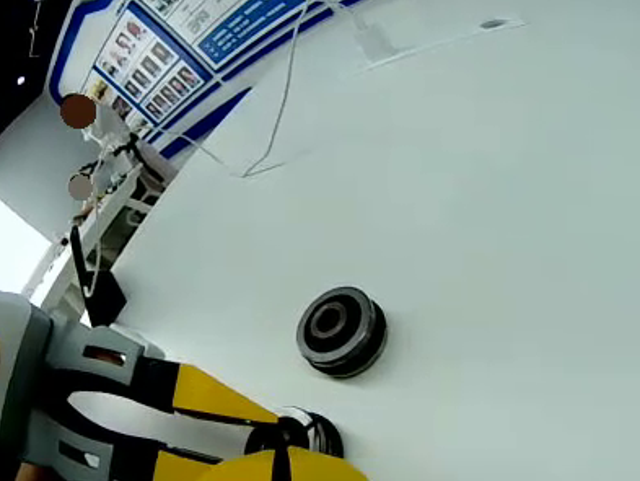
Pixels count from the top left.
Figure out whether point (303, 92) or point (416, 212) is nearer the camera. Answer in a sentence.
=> It looks like point (416, 212) is nearer.
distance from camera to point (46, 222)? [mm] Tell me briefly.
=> About 3239 millimeters from the camera.
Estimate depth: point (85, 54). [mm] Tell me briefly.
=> Looks like 2557 millimeters.
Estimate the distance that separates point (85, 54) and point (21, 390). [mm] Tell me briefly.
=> Approximately 3869 millimeters.
